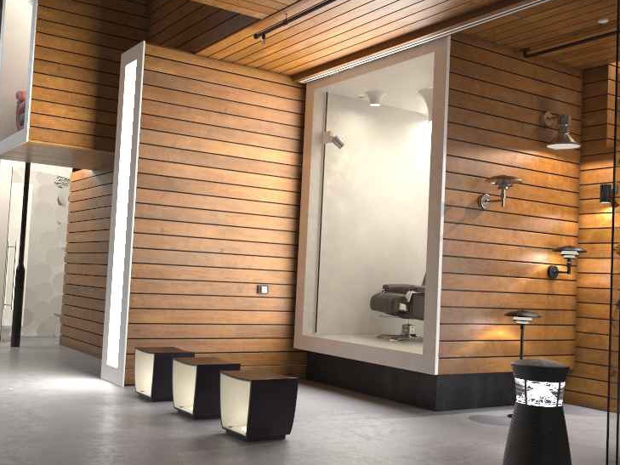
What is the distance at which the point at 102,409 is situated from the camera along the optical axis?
547cm

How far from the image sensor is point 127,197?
6810 millimetres

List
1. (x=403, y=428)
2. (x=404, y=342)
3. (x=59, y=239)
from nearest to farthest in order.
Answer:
(x=403, y=428), (x=404, y=342), (x=59, y=239)

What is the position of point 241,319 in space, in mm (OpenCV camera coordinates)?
(-656, 837, 7254)

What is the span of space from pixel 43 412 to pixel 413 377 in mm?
2949

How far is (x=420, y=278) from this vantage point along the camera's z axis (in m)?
8.33

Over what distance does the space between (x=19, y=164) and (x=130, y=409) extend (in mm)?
6316

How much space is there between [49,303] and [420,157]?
5723 millimetres

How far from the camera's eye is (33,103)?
24.1ft

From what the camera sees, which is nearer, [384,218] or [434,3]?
[434,3]

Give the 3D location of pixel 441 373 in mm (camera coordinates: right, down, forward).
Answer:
(1033, 1107, 5918)

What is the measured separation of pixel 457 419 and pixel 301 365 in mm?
2198

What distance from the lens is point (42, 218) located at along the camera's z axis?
411 inches

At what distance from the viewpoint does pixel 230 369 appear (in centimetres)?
535

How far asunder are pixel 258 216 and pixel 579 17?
338cm

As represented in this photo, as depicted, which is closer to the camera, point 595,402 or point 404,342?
point 595,402

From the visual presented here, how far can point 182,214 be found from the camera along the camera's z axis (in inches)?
273

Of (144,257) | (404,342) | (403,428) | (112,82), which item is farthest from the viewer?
(112,82)

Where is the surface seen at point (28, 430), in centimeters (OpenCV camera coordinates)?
(-175, 123, 465)

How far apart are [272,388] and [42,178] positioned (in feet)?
22.8

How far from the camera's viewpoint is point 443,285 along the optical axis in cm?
595

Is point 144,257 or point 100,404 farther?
point 144,257

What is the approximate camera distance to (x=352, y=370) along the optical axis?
7036mm
